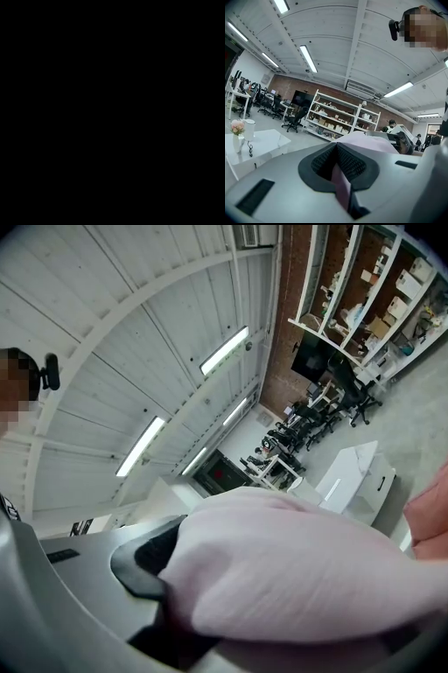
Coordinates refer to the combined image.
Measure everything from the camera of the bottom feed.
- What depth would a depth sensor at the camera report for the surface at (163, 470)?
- 4.13 m
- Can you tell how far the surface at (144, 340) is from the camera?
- 1.25 m
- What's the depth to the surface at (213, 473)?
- 5.24 m
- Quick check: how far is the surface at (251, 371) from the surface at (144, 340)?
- 3.92 m
